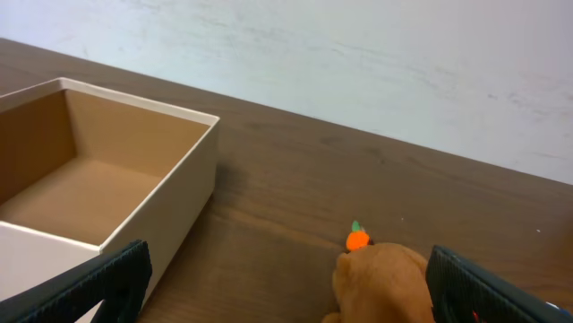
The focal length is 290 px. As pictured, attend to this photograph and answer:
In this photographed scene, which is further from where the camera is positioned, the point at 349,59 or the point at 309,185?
the point at 349,59

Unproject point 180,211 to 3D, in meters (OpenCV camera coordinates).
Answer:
(-0.089, 0.044, 0.248)

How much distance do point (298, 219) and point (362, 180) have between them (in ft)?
0.480

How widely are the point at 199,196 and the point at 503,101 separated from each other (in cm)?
54.4

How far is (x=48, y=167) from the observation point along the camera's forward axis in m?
0.321

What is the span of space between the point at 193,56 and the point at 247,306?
0.489m

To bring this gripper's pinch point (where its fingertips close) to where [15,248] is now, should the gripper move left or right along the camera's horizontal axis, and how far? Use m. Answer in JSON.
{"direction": "left", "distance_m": 0.142}

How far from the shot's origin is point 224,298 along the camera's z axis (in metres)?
0.250

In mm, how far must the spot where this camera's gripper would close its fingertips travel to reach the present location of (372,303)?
145

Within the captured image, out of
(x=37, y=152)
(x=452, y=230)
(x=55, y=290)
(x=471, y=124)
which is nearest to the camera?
(x=55, y=290)

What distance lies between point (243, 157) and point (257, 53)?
0.229 metres

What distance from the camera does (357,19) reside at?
48.8 cm

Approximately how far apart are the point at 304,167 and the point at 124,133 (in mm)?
247

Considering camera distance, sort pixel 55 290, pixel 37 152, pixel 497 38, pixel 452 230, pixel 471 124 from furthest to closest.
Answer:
pixel 471 124, pixel 497 38, pixel 452 230, pixel 37 152, pixel 55 290

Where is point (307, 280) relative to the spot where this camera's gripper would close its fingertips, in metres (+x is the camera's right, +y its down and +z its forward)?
(0.023, 0.081, 0.186)

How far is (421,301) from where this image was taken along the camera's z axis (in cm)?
18.2

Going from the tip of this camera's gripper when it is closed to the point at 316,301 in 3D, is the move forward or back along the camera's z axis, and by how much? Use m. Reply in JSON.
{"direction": "forward", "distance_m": 0.169}

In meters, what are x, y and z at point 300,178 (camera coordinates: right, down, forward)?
(0.024, 0.027, 0.419)

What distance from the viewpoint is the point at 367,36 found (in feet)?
1.637

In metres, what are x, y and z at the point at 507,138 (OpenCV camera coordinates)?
(0.422, -0.041, 0.543)

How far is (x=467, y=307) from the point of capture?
74 millimetres

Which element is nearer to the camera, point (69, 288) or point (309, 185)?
point (69, 288)

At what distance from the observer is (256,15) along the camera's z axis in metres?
0.516

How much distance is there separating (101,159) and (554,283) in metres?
0.567

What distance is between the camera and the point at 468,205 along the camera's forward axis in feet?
1.467

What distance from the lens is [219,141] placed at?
46.1cm
